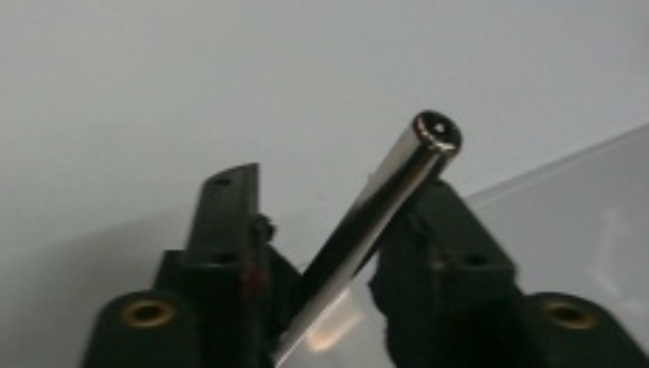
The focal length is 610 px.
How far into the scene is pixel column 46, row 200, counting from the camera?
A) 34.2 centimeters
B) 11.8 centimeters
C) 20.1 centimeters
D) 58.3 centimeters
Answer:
B
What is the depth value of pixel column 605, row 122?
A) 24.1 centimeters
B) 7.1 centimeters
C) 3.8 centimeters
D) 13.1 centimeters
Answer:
A
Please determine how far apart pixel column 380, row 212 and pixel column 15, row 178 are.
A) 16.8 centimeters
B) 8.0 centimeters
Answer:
B
